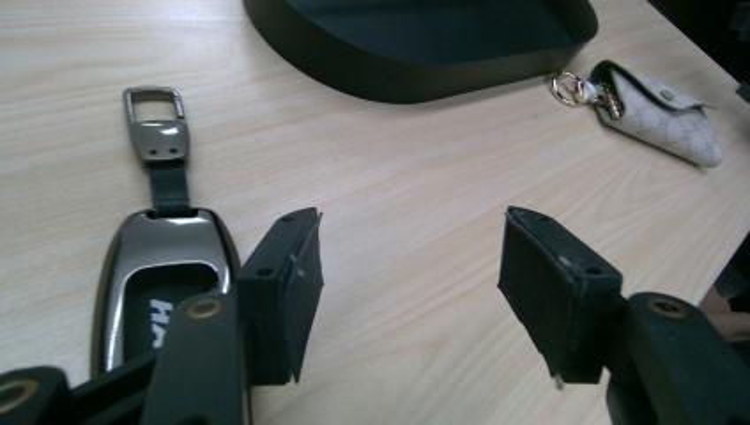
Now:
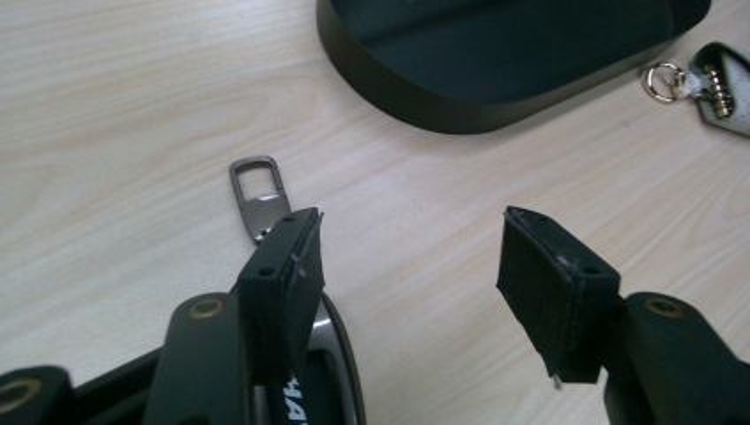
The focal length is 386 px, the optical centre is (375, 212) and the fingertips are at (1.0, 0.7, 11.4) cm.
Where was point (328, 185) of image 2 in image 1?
[237, 126]
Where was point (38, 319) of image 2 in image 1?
out of view
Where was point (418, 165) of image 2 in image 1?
[335, 121]
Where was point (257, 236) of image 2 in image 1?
[147, 158]
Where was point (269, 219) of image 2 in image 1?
[163, 143]
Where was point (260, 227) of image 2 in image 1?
[149, 148]
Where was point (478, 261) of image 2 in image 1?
[395, 212]
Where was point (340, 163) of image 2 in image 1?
[253, 109]
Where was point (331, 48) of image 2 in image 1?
[256, 12]
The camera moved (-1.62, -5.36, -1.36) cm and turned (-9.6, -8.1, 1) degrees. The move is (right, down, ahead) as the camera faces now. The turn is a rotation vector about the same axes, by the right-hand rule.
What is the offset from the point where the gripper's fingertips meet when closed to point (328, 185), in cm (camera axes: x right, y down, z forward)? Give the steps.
Match in image 1: (237, 126)
Lens distortion: small
With the camera's turn undone = (237, 126) rotated by (9.6, 8.1, -1) degrees = (289, 62)
Parallax in y = 62 - 185 = -123 px
Pixels from centre = 62 - 212 = -150 px
Depth = (focal length * move down - pixels from centre * move ahead) / parallax = (386 * (-5.36) - (-150) * (-1.36)) / (-123) = (-2068.96 - 204) / (-123) = -2272.96 / (-123) = 18.5 cm
Right of the camera = (x - centre x) * depth / focal length = (328 - 375) * 18.5 / 386 = -2.3 cm
Down from the camera = (y - centre y) * depth / focal length = (185 - 212) * 18.5 / 386 = -1.3 cm
From the fingertips = (right, down, depth) - fingertips = (-2.3, -1.3, 18.5) - (1.0, 0.7, 11.4) = (-3.3, -2.0, 7.1) cm
Is that point where the fingertips would close? no
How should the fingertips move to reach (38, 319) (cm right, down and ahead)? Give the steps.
Match in image 1: out of view, so can't triangulate
Estimated depth: about 14.0 cm
Right of the camera: about -12.4 cm
Down from the camera: about 3.9 cm
From the fingertips = (right, down, depth) - fingertips = (-12.4, 3.9, 14.0) - (1.0, 0.7, 11.4) = (-13.4, 3.2, 2.6) cm
Is that point where the fingertips would close? no
